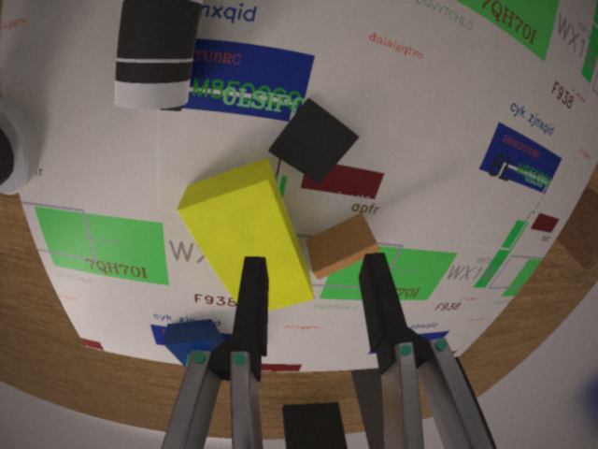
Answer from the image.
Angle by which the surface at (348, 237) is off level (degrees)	90
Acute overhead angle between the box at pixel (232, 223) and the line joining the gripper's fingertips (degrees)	75
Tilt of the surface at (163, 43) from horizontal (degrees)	31
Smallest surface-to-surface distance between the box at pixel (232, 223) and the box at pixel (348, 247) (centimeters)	0.7
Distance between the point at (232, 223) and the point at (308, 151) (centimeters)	7.8
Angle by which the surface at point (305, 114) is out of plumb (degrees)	89
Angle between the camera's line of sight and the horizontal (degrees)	54
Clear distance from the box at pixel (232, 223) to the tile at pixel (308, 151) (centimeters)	0.5
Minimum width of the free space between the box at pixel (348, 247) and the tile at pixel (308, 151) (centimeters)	4.6
